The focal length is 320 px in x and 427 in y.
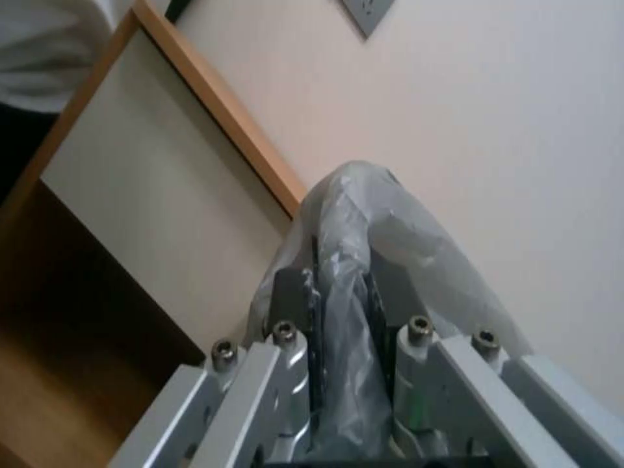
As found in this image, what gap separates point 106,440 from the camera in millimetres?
445

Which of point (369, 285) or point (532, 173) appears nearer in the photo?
point (369, 285)

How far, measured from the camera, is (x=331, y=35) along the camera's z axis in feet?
1.95

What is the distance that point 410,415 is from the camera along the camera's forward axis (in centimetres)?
9.5

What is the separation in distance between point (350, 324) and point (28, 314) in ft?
1.81

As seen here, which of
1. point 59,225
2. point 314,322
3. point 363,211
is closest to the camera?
point 314,322

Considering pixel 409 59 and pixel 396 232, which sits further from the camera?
pixel 409 59

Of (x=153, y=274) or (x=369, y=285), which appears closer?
(x=369, y=285)

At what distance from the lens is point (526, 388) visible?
8.0cm

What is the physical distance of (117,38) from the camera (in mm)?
288

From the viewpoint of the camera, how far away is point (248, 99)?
61.0 centimetres

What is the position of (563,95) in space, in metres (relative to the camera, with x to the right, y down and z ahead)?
(0.485, -0.207, 0.607)

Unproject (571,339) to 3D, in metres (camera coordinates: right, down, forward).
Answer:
(0.554, 0.163, 0.674)

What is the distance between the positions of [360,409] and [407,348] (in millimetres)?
22

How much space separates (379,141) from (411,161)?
2.94 inches

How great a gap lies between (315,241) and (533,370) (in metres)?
0.09

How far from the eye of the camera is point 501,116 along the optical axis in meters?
0.62

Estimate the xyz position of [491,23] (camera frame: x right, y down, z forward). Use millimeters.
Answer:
(335, -304, 591)

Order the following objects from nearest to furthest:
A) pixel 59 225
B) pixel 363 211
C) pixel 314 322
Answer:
pixel 314 322 < pixel 363 211 < pixel 59 225

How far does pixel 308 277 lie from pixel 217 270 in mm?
239

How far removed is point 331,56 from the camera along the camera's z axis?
1.976ft

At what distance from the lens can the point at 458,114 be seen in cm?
62.6

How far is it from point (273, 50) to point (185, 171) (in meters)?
0.36
